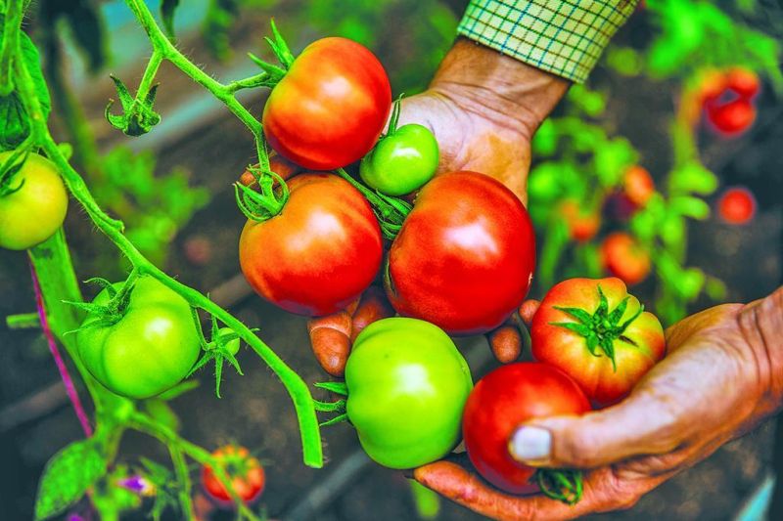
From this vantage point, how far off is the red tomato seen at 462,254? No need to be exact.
about 49 centimetres
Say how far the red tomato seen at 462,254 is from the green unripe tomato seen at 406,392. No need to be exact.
about 8 centimetres
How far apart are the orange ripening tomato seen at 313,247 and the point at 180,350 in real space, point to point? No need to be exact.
about 8 centimetres
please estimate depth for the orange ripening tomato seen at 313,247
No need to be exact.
about 48 centimetres
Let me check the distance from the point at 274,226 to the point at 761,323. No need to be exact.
about 25 centimetres
